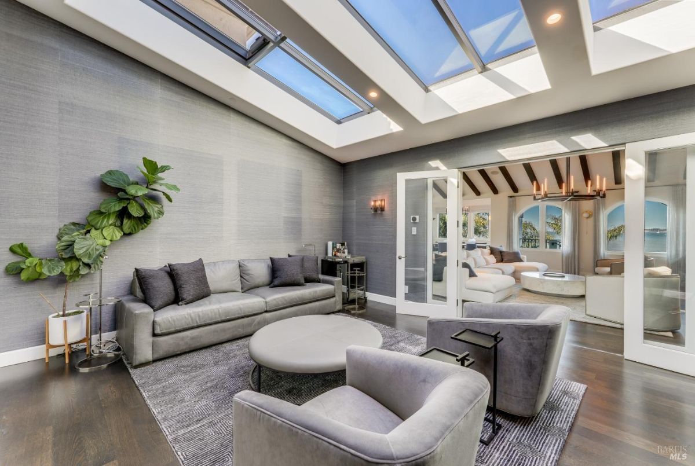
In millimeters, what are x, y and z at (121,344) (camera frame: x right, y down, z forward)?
(-2468, 1220, 3227)

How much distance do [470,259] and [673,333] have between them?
3.68 metres

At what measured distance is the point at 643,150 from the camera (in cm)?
304

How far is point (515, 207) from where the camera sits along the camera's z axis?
9.39m

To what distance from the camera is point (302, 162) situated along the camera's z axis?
5.43m

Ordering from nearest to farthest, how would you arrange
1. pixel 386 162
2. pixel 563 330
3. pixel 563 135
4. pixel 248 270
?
pixel 563 330 < pixel 563 135 < pixel 248 270 < pixel 386 162

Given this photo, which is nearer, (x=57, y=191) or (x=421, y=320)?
(x=57, y=191)

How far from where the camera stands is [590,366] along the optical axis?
9.59 ft

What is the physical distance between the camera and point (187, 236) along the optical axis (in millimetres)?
4062

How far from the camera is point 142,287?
327cm

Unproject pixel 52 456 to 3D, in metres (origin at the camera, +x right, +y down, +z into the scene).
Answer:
(-1.73, 1.31, 1.73)

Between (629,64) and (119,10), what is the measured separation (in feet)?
16.3

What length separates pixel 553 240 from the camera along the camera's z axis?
9.05 meters

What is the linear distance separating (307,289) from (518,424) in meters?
2.91

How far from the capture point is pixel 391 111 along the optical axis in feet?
12.8

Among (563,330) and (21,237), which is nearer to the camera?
(563,330)

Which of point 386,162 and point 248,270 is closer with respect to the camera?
point 248,270

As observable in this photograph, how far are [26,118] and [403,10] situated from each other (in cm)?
396

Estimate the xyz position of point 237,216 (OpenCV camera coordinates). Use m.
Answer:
(-1.70, -0.26, 4.57)

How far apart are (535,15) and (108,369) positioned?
15.7 feet

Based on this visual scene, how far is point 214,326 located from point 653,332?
465cm

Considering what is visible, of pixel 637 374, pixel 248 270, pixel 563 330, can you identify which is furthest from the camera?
pixel 248 270

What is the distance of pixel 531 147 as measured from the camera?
379 cm
